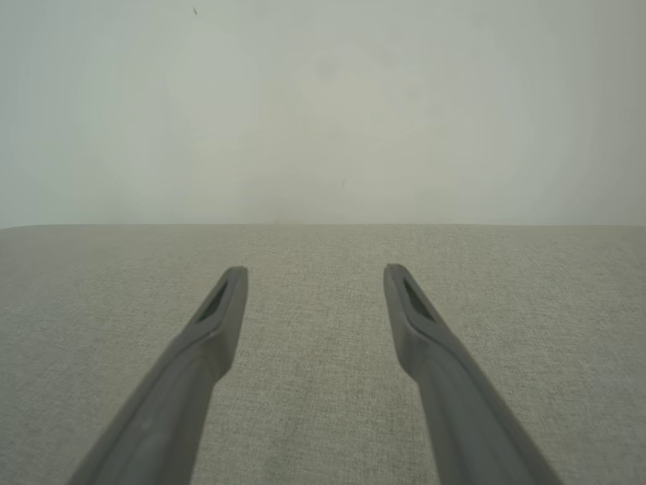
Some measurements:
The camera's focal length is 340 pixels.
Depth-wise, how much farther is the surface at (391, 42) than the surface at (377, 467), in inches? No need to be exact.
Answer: roughly 12 in
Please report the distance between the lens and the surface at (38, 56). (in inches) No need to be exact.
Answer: roughly 22 in
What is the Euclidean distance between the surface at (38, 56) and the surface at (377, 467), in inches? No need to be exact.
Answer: roughly 30 in
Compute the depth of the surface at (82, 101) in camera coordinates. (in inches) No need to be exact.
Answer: roughly 22 in
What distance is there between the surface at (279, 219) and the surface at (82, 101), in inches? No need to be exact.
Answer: roughly 15 in
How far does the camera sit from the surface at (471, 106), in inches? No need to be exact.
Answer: roughly 18 in
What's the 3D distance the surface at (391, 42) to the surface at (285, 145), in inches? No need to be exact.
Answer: roughly 8 in
